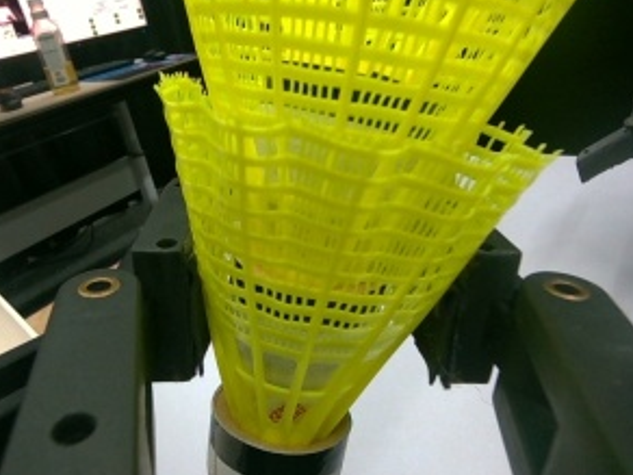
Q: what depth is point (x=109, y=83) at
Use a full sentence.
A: Along the camera's viewing axis, point (x=109, y=83) is 126.0 centimetres out.
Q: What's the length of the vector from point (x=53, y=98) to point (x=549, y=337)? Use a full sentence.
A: The straight-line distance between point (x=53, y=98) and point (x=549, y=337) is 138.4 centimetres.
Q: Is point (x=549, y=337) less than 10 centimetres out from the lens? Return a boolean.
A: True
